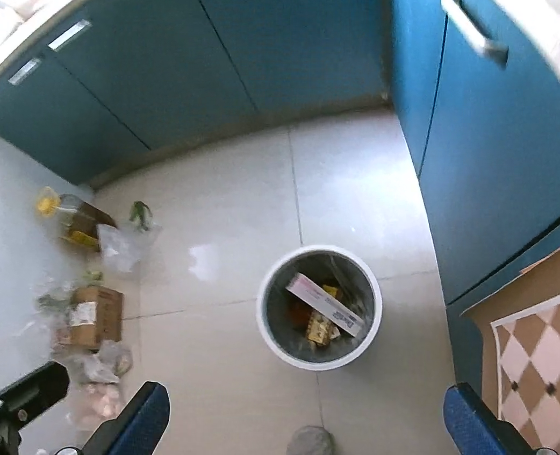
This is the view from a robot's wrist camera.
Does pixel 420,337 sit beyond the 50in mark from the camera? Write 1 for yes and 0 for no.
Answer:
0
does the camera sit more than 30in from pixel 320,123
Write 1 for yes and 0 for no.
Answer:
1
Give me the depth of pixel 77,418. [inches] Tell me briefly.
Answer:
Maybe 33.4in.
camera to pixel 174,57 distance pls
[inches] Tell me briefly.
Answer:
Roughly 30.3in from the viewpoint.
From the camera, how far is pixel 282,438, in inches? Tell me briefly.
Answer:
Somewhere near 30.0in.
